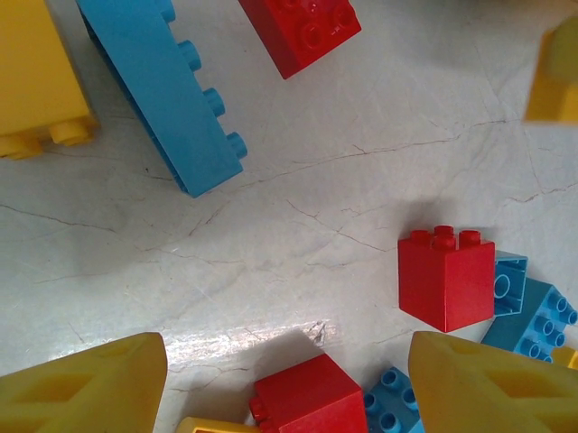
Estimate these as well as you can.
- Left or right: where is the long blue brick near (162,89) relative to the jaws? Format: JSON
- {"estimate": "left"}
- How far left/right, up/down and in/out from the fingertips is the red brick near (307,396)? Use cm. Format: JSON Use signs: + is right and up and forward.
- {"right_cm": 0.9, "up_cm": -6.0, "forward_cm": 3.2}
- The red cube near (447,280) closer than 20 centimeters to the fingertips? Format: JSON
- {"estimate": true}
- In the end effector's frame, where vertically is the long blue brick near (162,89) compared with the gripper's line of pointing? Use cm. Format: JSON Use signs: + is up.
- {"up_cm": 6.1}
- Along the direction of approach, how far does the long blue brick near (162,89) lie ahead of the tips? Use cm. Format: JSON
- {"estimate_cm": 4.3}
